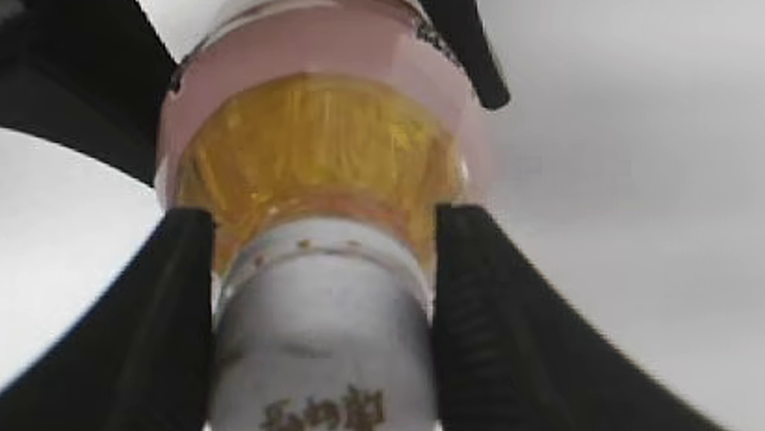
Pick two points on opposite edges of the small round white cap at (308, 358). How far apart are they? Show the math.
Physical span ≈ 2.5 cm
Endpoints: (216, 358), (429, 358)
Span in pixels = 429 − 216 = 213 px
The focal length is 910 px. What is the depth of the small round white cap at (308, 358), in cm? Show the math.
Distance from the camera = focal length × physical span ÷ span in pixels = 910 × 2.5 ÷ 213 = 10.7 cm
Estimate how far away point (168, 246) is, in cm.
10.4
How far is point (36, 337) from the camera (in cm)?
32.2
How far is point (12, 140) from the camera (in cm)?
32.7
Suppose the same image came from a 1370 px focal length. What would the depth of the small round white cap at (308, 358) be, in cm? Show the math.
Distance from the camera = focal length × physical span ÷ span in pixels = 1370 × 2.5 ÷ 213 = 16.1 cm
